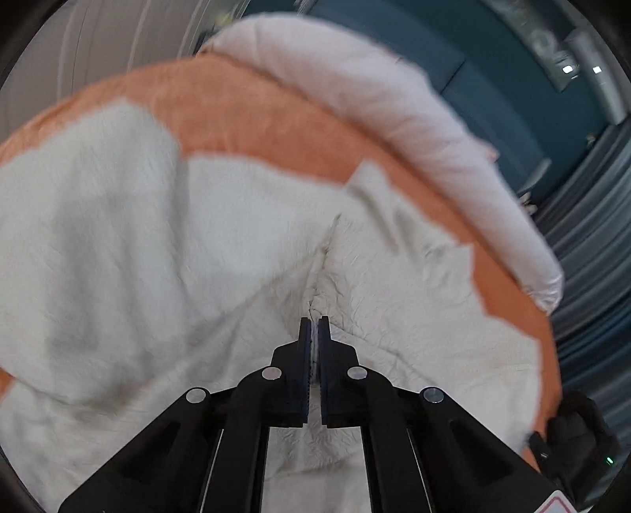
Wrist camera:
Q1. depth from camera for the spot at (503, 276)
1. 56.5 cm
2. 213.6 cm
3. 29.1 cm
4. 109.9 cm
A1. 1. 56.5 cm

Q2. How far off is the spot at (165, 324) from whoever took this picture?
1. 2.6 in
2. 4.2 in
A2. 2. 4.2 in

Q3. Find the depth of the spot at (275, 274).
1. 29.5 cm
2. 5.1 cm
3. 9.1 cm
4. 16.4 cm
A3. 4. 16.4 cm

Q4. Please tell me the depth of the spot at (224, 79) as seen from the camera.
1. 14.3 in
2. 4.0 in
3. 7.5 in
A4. 1. 14.3 in

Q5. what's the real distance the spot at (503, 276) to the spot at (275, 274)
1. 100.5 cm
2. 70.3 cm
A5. 2. 70.3 cm

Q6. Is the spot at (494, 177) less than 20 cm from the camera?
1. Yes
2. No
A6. 2. No

